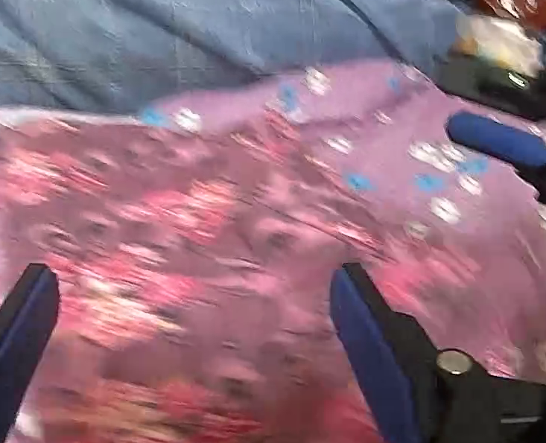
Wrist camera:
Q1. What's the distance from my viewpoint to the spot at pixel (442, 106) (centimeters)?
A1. 51.1 cm

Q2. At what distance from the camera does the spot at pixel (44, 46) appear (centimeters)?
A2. 35.9 cm

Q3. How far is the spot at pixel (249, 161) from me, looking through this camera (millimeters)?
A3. 310 mm

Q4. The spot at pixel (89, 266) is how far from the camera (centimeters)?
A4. 21.8 cm

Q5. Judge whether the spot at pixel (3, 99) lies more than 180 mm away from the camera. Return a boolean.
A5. True

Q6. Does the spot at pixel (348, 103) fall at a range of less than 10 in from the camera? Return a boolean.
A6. False

